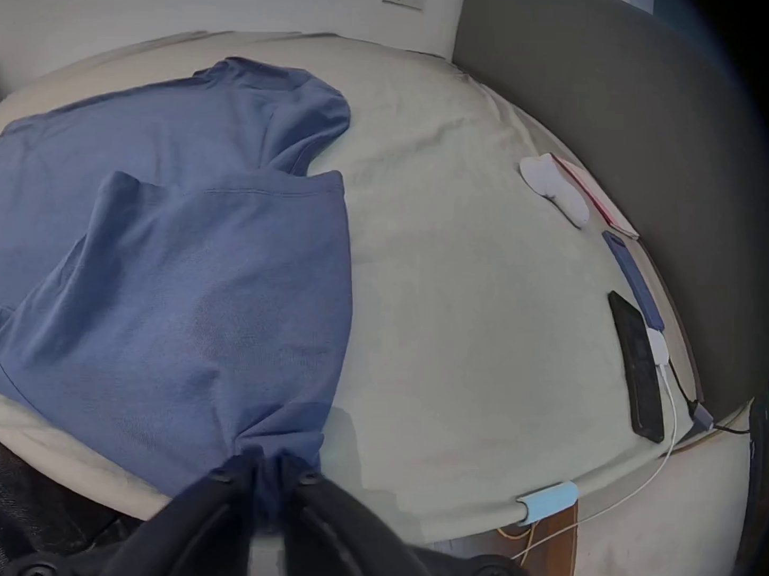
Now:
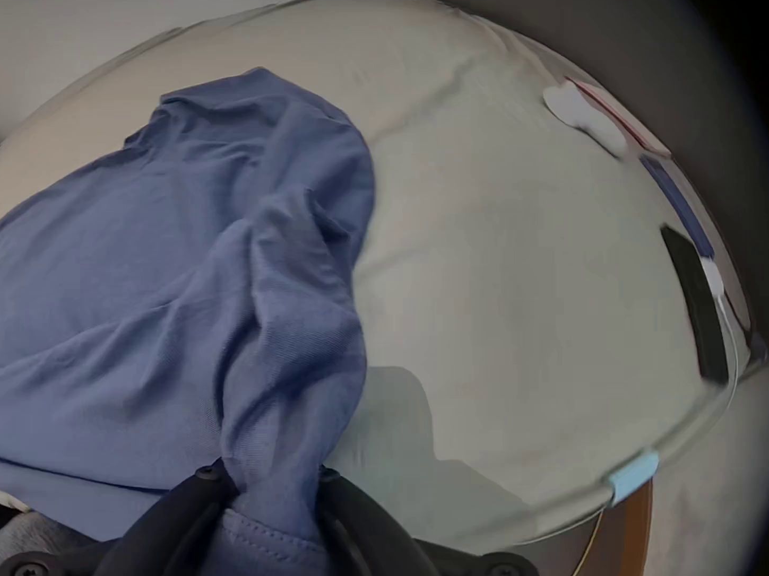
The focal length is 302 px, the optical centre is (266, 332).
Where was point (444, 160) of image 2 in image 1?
[406, 196]
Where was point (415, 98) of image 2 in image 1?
[397, 141]
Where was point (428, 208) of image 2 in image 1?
[380, 230]
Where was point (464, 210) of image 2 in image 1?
[413, 238]
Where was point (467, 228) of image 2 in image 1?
[413, 254]
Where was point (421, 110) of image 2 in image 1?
[399, 151]
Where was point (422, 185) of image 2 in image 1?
[380, 211]
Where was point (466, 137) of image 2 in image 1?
[434, 181]
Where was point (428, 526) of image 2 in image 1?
hidden
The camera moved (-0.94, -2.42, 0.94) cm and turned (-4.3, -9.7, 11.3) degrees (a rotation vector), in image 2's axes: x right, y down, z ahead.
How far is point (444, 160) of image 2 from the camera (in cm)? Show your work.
In image 1: (406, 196)
Lens distortion: too large to triangulate
Depth: about 18.3 cm
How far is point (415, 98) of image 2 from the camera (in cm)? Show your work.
In image 1: (397, 141)
Lens distortion: too large to triangulate
Depth: about 22.2 cm
